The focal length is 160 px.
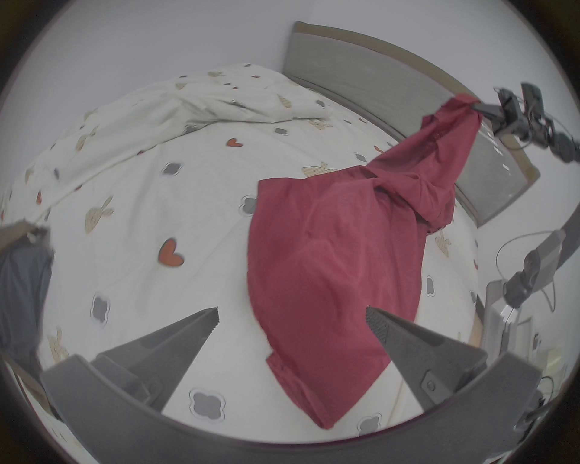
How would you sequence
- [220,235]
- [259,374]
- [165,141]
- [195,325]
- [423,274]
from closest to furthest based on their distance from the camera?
[195,325], [259,374], [220,235], [423,274], [165,141]

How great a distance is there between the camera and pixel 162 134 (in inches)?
10.85

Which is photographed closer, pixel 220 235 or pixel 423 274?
pixel 220 235

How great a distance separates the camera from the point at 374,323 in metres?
0.08

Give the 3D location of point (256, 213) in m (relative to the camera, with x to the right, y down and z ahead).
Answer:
(-0.050, -0.030, 0.233)

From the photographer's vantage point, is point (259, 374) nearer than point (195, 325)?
No

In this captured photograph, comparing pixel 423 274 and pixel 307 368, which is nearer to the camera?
pixel 307 368

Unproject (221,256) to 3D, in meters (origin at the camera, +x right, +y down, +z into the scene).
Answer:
(-0.091, 0.031, 0.197)

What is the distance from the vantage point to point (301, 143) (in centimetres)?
36.4

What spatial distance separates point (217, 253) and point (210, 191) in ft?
0.38

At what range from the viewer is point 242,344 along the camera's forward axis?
15.1 cm

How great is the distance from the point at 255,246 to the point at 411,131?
838mm

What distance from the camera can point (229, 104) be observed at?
32.1 cm

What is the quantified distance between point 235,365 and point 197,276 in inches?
4.57

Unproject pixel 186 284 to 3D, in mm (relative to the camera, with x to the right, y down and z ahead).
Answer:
(-129, 65, 169)

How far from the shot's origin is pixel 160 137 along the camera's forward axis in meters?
0.27

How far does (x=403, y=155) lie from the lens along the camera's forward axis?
9.71 inches

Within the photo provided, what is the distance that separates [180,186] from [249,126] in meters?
0.26

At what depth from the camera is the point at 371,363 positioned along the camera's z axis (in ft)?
0.47

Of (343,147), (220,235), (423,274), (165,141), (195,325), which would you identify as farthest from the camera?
(343,147)

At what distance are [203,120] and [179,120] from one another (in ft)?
0.21

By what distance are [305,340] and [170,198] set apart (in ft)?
0.95

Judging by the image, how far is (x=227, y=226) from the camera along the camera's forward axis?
0.717 feet
